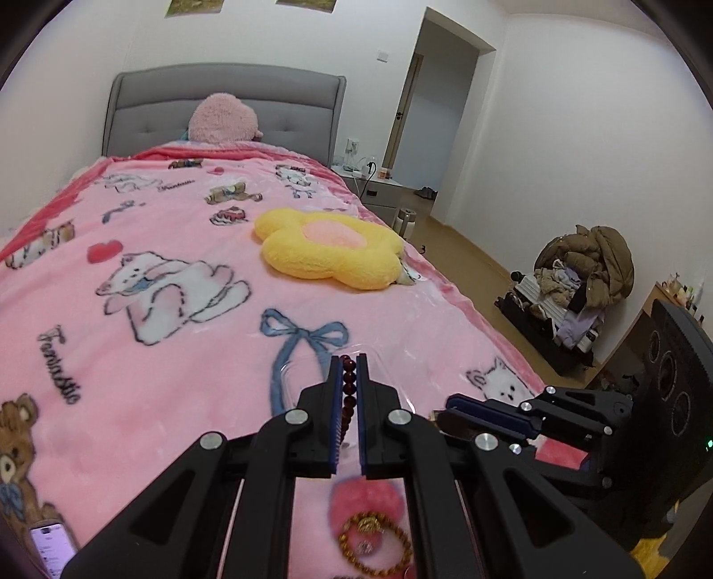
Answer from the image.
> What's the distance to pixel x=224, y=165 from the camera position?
1015 millimeters, roughly.
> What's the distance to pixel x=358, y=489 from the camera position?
206 millimeters, roughly.
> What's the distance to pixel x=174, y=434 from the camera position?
198 millimeters, roughly.
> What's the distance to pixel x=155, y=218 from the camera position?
517 millimeters, roughly.
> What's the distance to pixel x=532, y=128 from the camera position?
1515 millimeters, roughly.
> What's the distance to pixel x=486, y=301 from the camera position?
1615 millimeters, roughly.
